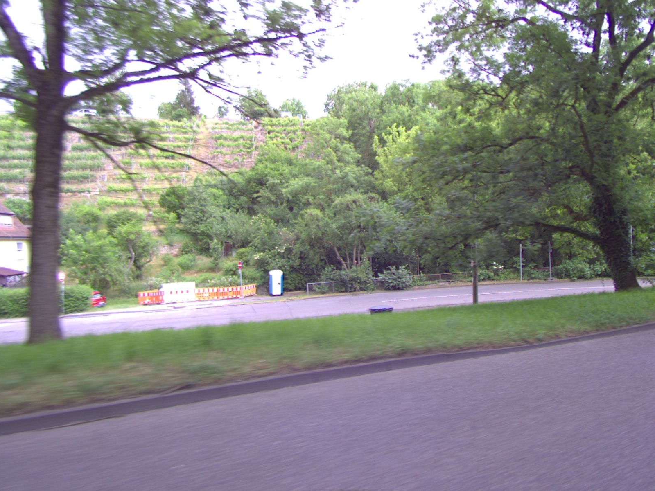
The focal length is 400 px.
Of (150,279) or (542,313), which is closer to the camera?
(542,313)

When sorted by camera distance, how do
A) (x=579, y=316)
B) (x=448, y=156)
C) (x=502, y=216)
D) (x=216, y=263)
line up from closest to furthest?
(x=579, y=316)
(x=502, y=216)
(x=448, y=156)
(x=216, y=263)

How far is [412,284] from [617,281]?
17.8 meters

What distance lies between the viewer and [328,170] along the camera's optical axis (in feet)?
119

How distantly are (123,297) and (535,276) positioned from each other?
34.1 meters

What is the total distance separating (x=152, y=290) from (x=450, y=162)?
95.9ft

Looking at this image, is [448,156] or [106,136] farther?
[448,156]

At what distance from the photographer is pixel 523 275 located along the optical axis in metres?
31.3

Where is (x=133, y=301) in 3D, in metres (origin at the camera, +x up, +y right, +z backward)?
(-4.37, -15.74, -33.95)

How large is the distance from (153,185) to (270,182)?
21272 mm

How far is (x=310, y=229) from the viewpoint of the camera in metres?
30.1

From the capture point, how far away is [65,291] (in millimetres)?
29396

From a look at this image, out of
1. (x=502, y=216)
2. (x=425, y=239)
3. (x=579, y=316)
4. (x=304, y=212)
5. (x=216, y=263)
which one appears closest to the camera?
(x=579, y=316)

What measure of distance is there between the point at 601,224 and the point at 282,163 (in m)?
51.1

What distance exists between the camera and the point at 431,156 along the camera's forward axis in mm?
10823

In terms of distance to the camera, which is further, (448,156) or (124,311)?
(124,311)

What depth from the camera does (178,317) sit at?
24.8 metres

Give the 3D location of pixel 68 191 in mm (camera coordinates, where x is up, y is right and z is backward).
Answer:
(7340, -36645, -59979)

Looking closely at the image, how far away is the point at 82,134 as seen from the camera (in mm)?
7309

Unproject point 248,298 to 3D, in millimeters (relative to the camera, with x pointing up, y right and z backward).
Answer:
(-3825, -5902, -30929)

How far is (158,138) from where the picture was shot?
8.26 metres

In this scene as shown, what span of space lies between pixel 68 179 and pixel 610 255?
2816 inches

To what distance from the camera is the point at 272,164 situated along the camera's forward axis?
5729 cm
